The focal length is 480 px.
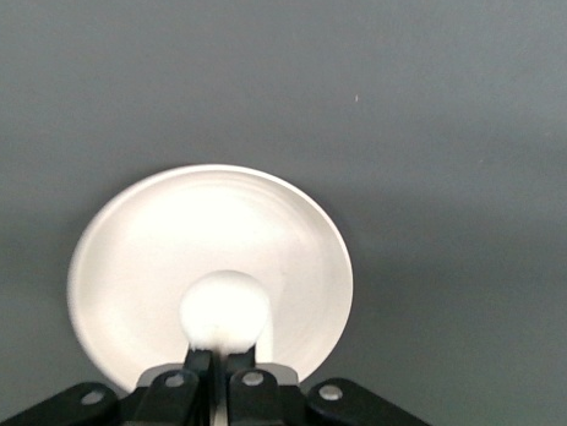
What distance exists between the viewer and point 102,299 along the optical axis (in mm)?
336

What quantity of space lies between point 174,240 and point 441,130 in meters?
0.210

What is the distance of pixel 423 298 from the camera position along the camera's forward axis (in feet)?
1.309

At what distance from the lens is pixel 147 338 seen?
1.170 feet

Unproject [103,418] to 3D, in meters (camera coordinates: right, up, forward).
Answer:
(-0.041, -0.047, 0.108)

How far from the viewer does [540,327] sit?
0.427 metres

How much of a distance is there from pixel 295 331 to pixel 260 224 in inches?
3.67

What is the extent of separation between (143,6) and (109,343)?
0.775 ft

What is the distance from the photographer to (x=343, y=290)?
36.3 cm

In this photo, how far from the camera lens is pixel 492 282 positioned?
404mm

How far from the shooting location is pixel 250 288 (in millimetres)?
158

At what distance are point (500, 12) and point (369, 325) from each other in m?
0.254

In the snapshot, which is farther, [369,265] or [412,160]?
[369,265]

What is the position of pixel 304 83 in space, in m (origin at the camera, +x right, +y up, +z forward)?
(0.014, 0.089, 0.323)

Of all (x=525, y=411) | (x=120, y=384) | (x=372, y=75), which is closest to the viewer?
(x=372, y=75)

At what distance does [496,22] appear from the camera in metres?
0.326
